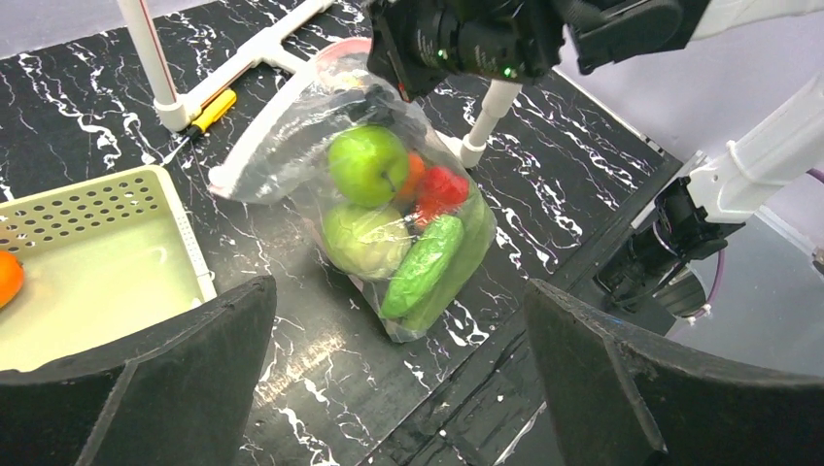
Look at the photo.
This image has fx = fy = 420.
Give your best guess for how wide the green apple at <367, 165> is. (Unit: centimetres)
roughly 7.5 cm
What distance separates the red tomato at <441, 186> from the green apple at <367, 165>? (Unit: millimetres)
Approximately 89 mm.
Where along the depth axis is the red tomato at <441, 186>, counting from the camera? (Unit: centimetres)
The camera is 43.3 cm from the red tomato at <441, 186>.
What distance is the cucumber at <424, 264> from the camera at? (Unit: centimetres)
Approximately 41.5 cm.
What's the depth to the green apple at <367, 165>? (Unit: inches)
15.1 in or so.
